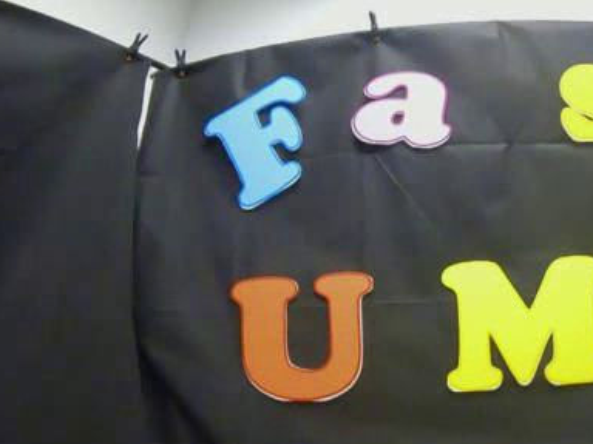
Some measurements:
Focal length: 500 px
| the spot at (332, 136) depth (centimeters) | 113.9 |
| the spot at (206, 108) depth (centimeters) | 126.6 |
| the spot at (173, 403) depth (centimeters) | 102.9 |
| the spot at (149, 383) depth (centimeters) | 103.7 |
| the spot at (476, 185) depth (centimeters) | 99.1 |
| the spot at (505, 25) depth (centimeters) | 108.1 |
